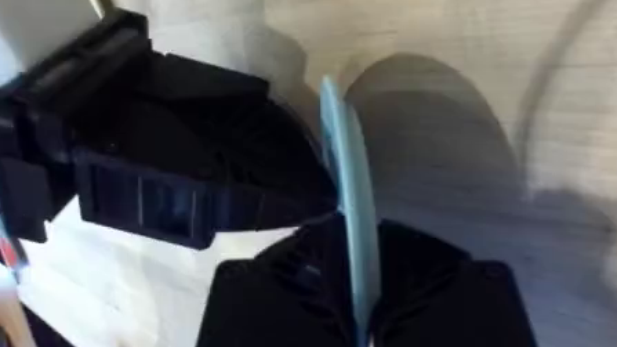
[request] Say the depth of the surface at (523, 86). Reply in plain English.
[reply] The depth of the surface at (523, 86) is 16.6 centimetres.
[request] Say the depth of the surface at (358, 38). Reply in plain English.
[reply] The depth of the surface at (358, 38) is 21.3 centimetres.
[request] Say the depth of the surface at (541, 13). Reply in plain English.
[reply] The depth of the surface at (541, 13) is 15.6 centimetres.
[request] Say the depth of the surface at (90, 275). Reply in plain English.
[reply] The depth of the surface at (90, 275) is 59.3 centimetres.
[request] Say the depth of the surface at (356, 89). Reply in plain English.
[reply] The depth of the surface at (356, 89) is 22.1 centimetres.
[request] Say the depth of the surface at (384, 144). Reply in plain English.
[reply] The depth of the surface at (384, 144) is 21.9 centimetres.
